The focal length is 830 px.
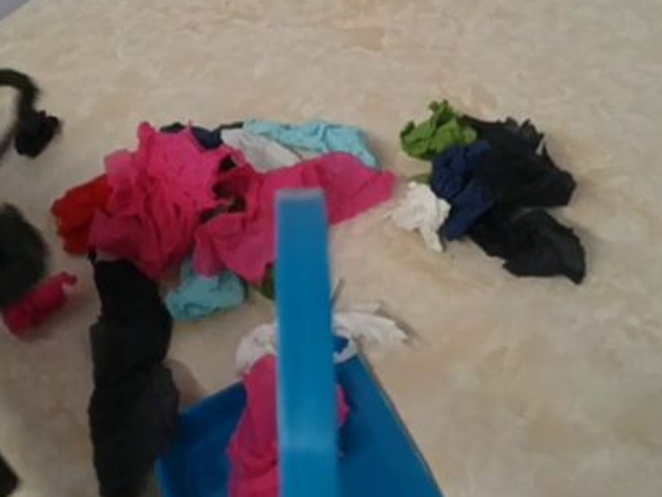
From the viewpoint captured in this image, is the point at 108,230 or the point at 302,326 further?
the point at 108,230

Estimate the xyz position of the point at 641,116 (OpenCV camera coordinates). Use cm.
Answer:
(19.0, -8.0, 48.9)

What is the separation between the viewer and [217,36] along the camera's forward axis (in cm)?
62.9

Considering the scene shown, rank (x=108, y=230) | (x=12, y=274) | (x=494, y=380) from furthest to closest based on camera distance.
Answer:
(x=108, y=230) > (x=494, y=380) > (x=12, y=274)

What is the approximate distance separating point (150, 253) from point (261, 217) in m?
0.07

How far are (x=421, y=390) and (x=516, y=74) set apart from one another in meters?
0.24

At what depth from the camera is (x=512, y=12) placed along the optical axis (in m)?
0.58

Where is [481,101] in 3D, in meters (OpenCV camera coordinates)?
(0.096, -0.093, 0.523)

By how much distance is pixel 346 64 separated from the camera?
0.57m

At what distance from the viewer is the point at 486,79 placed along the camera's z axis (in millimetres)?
537

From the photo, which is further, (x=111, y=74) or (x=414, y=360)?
(x=111, y=74)

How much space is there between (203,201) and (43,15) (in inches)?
14.67

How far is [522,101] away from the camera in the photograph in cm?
51.6

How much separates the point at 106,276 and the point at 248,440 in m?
0.16

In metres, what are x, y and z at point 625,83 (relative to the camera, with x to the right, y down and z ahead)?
(0.187, -0.104, 0.509)

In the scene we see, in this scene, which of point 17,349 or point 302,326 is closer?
point 302,326

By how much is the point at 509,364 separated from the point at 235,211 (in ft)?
0.56

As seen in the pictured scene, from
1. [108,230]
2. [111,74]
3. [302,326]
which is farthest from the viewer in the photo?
[111,74]

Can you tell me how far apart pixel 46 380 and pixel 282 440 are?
372mm

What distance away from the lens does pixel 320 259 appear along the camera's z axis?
0.13 meters

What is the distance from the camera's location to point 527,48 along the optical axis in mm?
550

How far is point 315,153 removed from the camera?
508 millimetres

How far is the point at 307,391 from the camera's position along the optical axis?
0.372 ft
